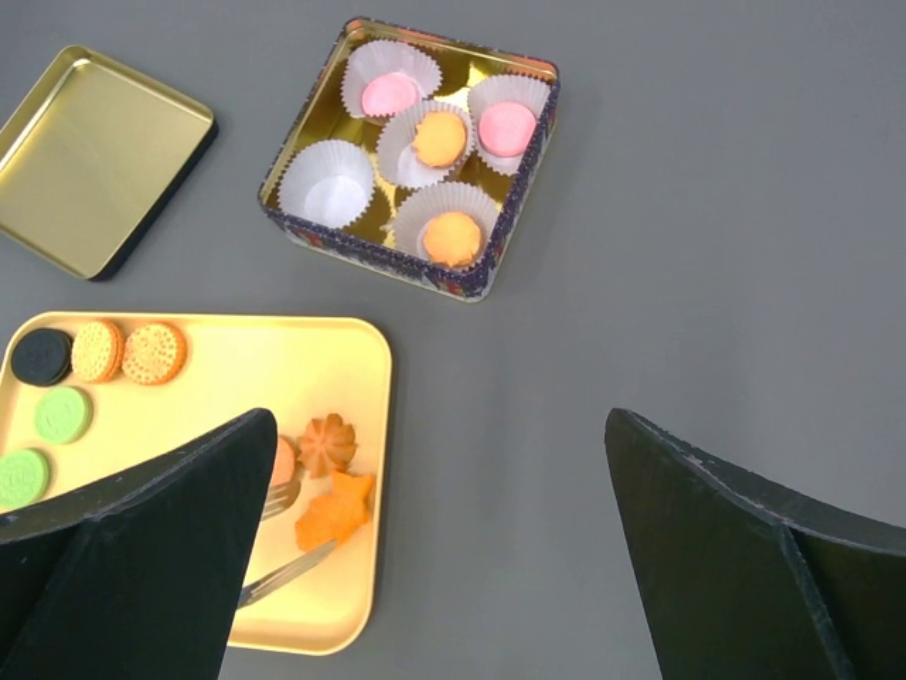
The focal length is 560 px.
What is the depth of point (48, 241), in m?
0.459
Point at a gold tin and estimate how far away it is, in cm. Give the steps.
Position in the image: (102, 140)
Endpoints: (25, 245), (147, 78)
Apparent span = √((147 − 25)² + (245 − 78)²) = 207 px
Real span ≈ 17.8 cm
Depth = focal length × real span ÷ apparent span = 560 × 17.8 ÷ 207 = 48.2 cm
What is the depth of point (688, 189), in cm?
40.0
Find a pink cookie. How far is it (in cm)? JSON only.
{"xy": [507, 121], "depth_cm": 41.7}
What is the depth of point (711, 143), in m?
0.407
